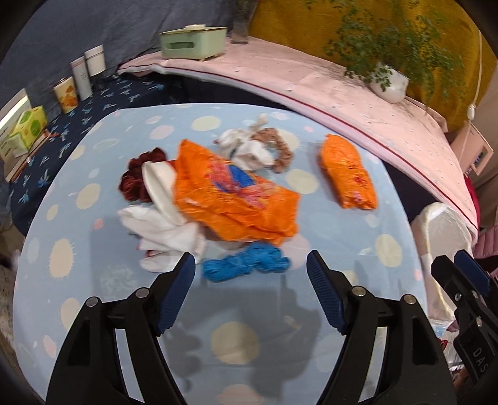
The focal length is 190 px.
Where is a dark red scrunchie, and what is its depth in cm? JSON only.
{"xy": [134, 180], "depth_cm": 20.6}
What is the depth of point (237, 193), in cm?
20.7
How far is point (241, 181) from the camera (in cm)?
21.3
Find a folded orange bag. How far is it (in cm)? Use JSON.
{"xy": [347, 171], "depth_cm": 24.8}
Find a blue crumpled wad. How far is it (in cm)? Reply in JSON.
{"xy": [245, 265], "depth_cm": 17.0}
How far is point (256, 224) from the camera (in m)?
0.192
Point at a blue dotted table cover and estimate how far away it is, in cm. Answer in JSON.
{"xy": [342, 236], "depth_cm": 21.5}
